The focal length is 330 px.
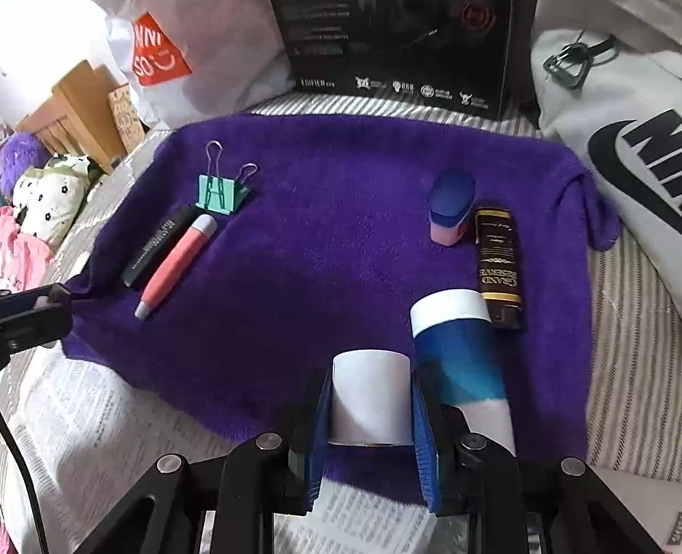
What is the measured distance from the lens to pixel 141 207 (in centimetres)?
24.5

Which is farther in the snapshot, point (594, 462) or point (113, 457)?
point (113, 457)

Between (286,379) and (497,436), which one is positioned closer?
(497,436)

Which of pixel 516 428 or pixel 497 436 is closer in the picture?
pixel 497 436

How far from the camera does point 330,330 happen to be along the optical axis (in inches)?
6.83

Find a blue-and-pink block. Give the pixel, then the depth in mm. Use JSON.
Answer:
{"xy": [451, 206], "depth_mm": 159}

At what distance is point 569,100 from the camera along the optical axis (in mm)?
165

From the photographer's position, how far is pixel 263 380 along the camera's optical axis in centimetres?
16.7

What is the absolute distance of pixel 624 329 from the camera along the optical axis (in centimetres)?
13.9

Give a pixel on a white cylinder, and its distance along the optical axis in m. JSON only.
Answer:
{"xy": [371, 397], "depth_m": 0.100}

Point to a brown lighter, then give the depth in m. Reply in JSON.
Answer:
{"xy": [497, 269], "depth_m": 0.160}

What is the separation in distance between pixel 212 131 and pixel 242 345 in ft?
0.646

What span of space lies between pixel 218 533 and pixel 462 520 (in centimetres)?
12.2

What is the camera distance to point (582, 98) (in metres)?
0.154

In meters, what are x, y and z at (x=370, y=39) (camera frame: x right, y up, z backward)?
(0.019, 0.205, -0.231)

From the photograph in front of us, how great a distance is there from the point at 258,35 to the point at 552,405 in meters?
0.370

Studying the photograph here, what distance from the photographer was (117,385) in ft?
0.625

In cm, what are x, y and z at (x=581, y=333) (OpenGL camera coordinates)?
(10.3, -2.3, -11.4)

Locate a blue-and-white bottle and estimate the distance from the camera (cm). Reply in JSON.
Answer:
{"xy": [459, 346], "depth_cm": 12.1}

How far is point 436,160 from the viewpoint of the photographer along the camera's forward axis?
0.203 meters

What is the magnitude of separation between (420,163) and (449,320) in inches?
4.96
